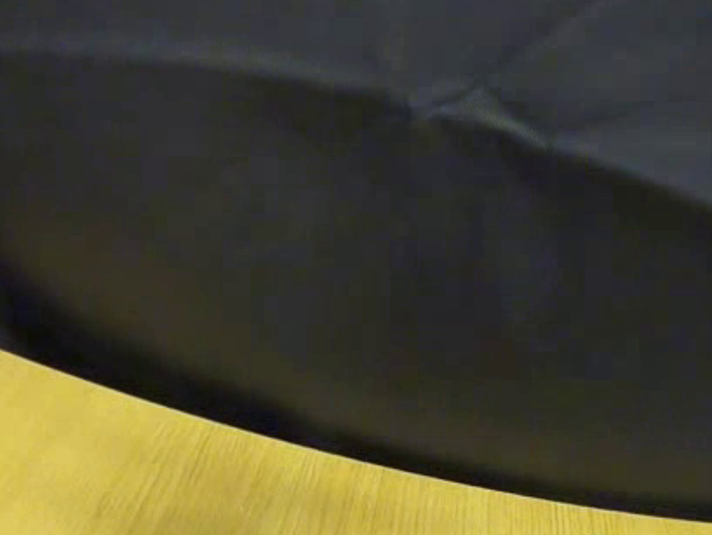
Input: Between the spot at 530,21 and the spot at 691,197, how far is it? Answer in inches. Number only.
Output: 4.0
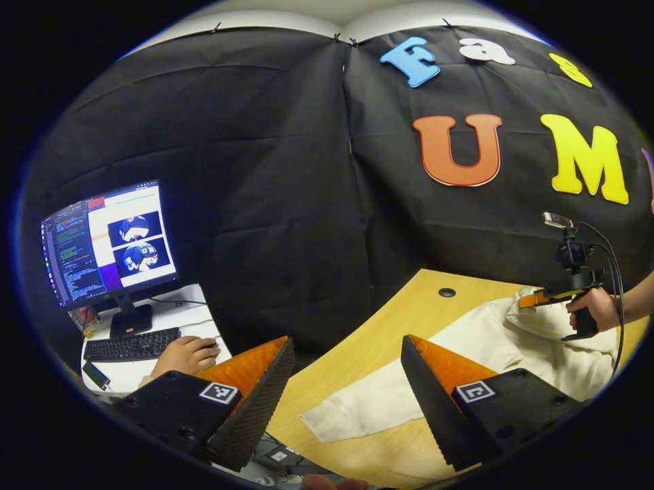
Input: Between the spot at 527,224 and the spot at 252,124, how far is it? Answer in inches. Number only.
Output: 38.8
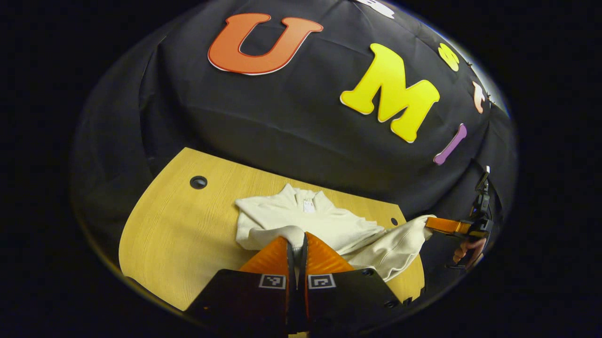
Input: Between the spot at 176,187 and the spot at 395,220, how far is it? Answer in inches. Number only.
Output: 35.5
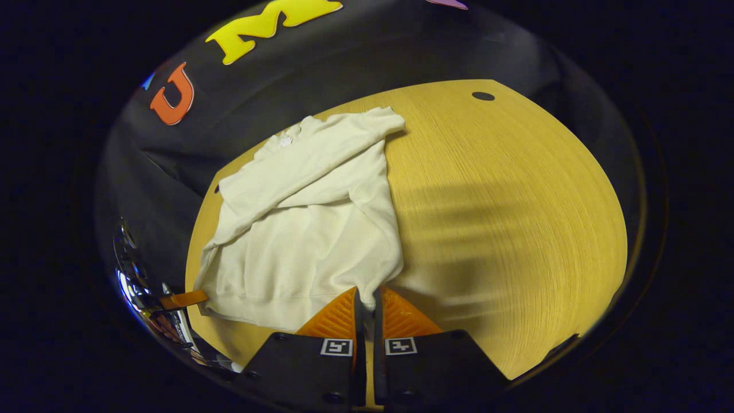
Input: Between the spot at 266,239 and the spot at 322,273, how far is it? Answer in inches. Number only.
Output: 4.8
